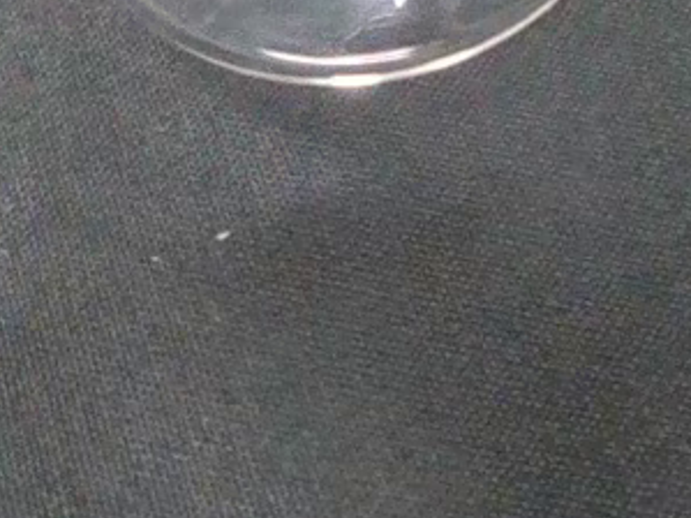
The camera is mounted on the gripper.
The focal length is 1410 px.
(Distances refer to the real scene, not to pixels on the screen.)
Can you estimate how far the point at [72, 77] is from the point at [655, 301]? Around 7.8 centimeters
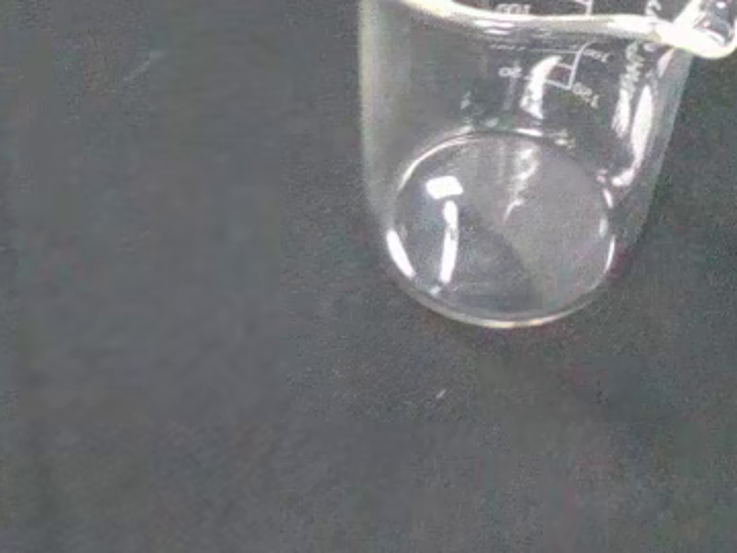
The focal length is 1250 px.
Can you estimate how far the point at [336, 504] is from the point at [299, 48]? Around 14.3 centimeters
